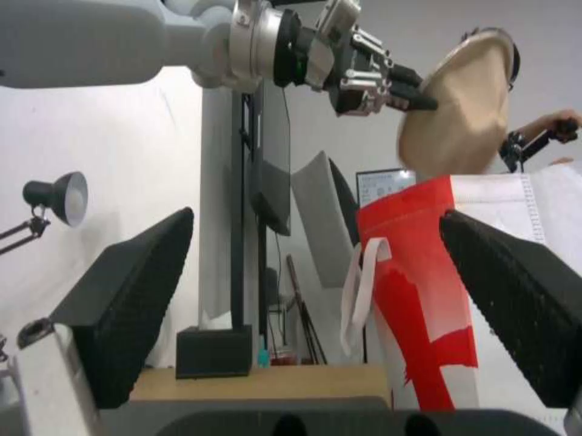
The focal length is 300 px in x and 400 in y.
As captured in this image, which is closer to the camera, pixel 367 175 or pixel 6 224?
pixel 6 224

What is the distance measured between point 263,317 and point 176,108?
902 mm

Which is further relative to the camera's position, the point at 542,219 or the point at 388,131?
the point at 388,131

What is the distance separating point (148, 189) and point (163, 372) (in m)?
0.453

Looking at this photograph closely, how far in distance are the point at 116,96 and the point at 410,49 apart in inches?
112.45

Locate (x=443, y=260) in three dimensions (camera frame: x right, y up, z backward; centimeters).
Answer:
(15.6, -3.2, -30.6)

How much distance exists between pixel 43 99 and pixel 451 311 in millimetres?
1404

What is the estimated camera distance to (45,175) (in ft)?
3.429

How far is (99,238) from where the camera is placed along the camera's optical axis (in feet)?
3.276

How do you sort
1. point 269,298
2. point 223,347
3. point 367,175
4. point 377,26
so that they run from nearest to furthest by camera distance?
point 223,347
point 269,298
point 367,175
point 377,26

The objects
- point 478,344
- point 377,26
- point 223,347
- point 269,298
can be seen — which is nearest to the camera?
point 478,344

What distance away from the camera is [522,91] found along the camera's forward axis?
277.7 centimetres

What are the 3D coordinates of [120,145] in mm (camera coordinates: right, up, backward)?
(-613, 198, -1033)

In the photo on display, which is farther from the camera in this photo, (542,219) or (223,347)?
(223,347)

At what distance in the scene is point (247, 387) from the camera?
0.733 m

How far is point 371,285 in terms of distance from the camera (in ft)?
1.191

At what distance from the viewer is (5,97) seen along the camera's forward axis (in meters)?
1.094

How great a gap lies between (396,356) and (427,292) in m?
0.075

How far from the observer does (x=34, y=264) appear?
101.0cm

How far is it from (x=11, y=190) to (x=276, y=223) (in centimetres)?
97.9

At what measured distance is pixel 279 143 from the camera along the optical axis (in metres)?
1.341

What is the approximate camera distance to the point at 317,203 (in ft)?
6.372

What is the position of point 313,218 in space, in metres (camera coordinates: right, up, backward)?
(0.136, 0.001, -2.028)
